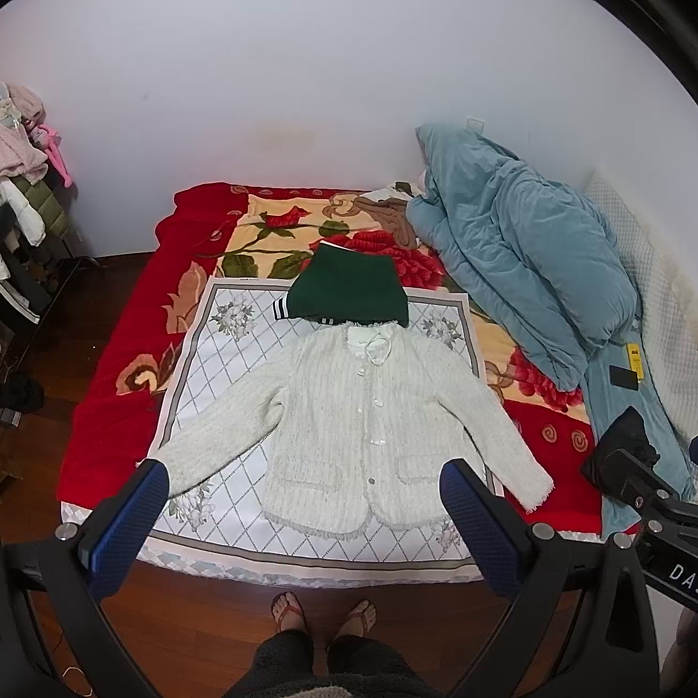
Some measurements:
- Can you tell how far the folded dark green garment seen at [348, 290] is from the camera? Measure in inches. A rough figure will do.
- 32 in
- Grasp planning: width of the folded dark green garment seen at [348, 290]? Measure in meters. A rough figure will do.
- 0.28 m
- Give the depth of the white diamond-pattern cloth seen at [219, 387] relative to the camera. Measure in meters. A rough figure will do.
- 0.73 m
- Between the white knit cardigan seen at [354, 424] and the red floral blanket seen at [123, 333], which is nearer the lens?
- The white knit cardigan
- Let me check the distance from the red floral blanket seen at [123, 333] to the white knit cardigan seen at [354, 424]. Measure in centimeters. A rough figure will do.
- 67 cm
